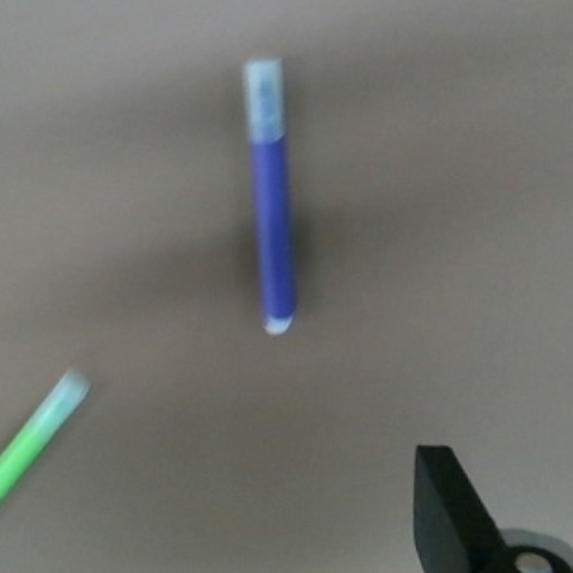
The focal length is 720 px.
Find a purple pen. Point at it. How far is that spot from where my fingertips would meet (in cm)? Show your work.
Where the fingertips would meet: at (204, 463), depth ≈ 16.4 cm
Purple pen: at (263, 73), depth ≈ 32.3 cm
Forward = object depth - fingertip depth = 32.3 - 16.4 = 15.9 cm
Right of the fingertips ≈ 1.6 cm
Down from the fingertips ≈ -11.6 cm
Distance = √(forward² + right² + down²) = √(15.9² + 1.6² + (-11.6)²) = 19.7 cm
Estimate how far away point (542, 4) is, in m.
0.313
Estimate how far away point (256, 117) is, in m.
0.328
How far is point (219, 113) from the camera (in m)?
0.332
